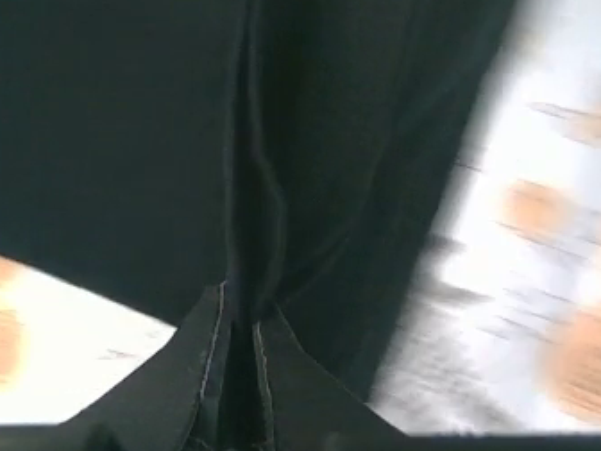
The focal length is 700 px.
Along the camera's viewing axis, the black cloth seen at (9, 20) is 28.2 cm out.
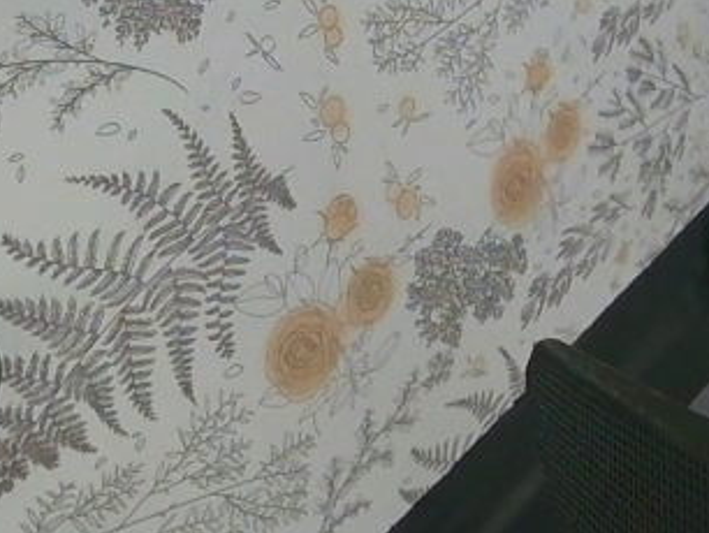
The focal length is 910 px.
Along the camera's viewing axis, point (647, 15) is 50.3 cm out.
